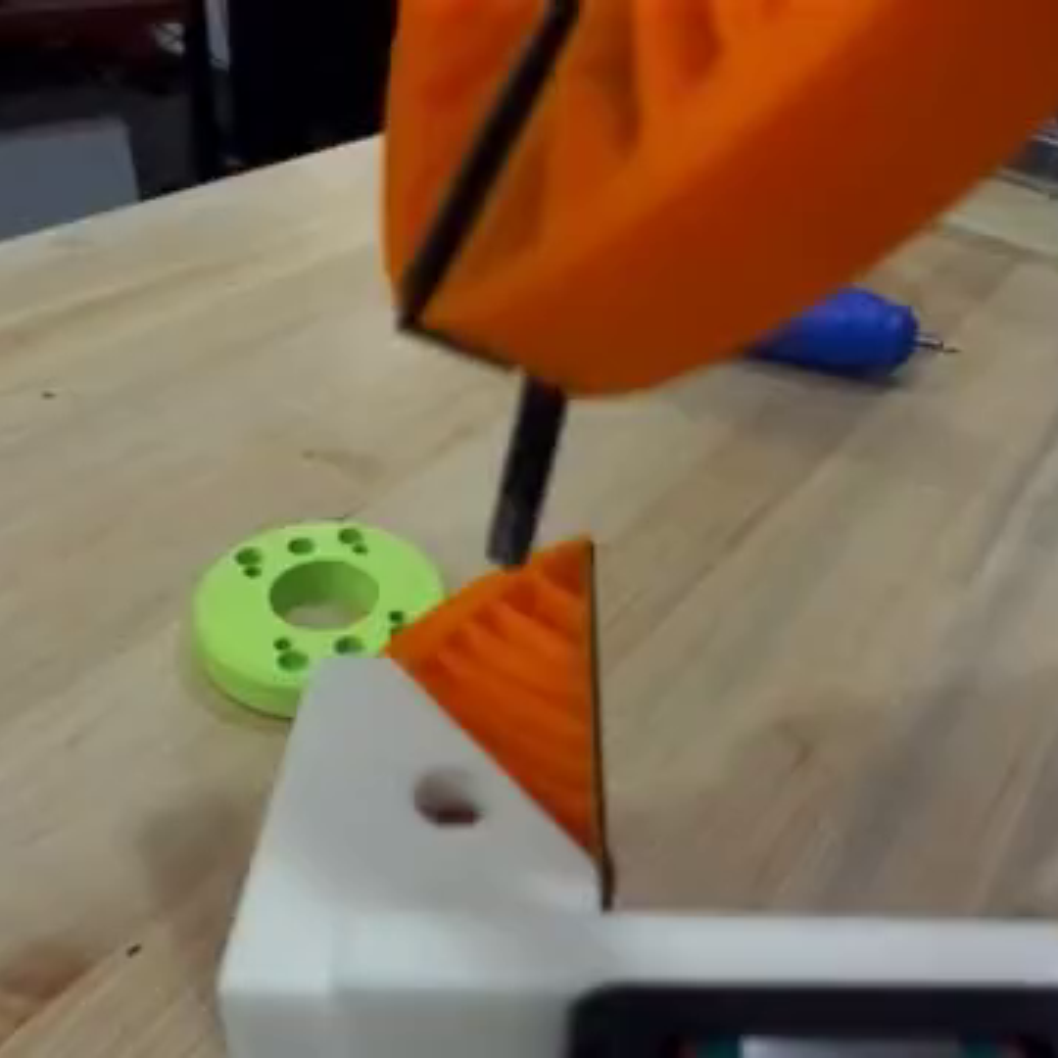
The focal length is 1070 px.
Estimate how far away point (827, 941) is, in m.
0.117
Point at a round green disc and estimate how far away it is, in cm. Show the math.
Location: (318, 586)
Endpoints: (206, 673), (393, 536)
Apparent span = sqrt((393 - 206)^2 + (673 - 536)^2) = 232 px
Physical span: about 8.8 cm
Distance from the camera = focal length * physical span / apparent span = 1070 * 8.8 / 232 = 40.6 cm
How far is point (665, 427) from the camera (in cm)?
54.9
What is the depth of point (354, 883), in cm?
13.1
